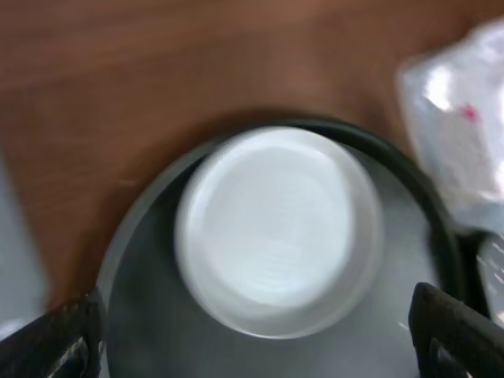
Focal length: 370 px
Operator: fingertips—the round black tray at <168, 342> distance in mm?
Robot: 262
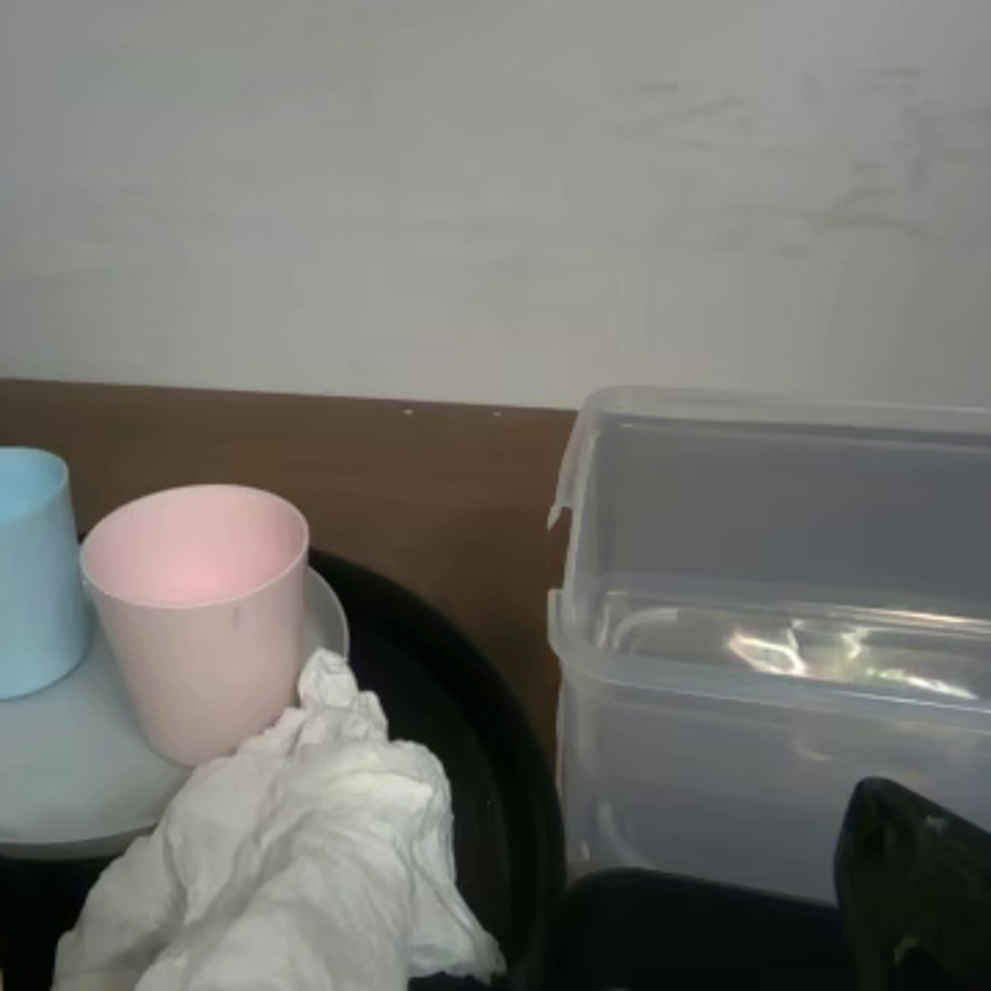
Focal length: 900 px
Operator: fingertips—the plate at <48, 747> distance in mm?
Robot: 292
